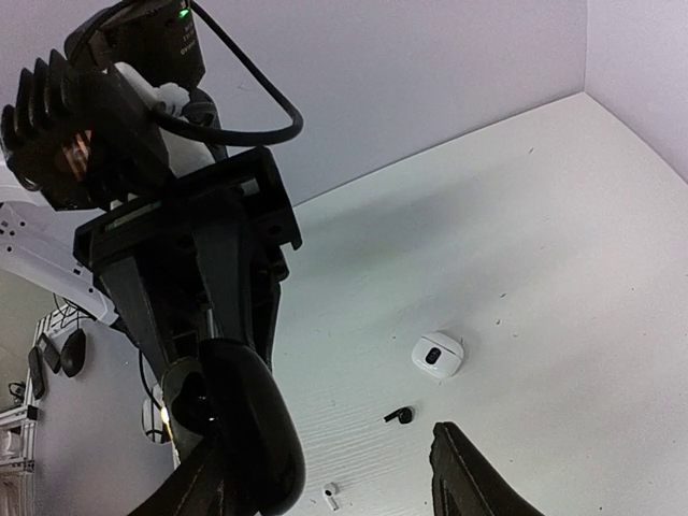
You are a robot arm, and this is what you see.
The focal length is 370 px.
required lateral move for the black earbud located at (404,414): right
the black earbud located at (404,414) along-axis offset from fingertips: 19 cm
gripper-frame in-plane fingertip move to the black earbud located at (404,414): right by 8 cm, down by 22 cm
